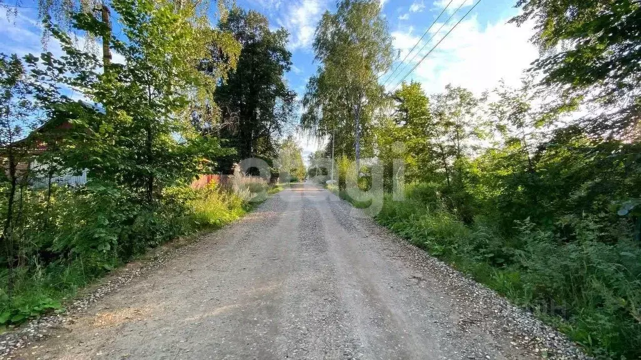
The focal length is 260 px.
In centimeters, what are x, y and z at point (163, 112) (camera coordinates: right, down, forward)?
(-289, -123, 471)

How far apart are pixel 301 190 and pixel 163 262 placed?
19.9 metres

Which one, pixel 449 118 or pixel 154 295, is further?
pixel 449 118

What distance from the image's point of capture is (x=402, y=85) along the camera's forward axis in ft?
30.1

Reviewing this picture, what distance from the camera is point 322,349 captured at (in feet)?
7.44

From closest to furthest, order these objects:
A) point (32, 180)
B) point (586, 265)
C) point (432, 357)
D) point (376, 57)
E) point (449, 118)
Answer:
point (432, 357) < point (586, 265) < point (32, 180) < point (449, 118) < point (376, 57)

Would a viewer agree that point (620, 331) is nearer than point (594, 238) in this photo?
Yes

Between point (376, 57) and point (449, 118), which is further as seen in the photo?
point (376, 57)

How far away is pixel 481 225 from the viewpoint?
5105mm

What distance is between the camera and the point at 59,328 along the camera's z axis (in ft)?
8.26

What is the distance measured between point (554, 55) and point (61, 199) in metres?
7.73

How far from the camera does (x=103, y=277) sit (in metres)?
3.76

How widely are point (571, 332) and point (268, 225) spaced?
22.2 ft

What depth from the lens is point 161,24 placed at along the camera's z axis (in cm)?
461

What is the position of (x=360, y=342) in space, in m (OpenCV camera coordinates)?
(0.37, 1.51, 2.38)

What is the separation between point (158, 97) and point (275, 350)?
15.6ft

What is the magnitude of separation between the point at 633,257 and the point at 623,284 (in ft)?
1.48

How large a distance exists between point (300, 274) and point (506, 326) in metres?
2.62

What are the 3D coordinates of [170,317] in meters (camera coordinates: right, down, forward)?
(-1.59, 1.47, 2.73)

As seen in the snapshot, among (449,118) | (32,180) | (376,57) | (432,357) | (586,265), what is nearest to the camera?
(432,357)

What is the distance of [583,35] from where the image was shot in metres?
3.30

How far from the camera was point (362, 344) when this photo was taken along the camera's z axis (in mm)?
2348

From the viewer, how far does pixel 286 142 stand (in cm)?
2338
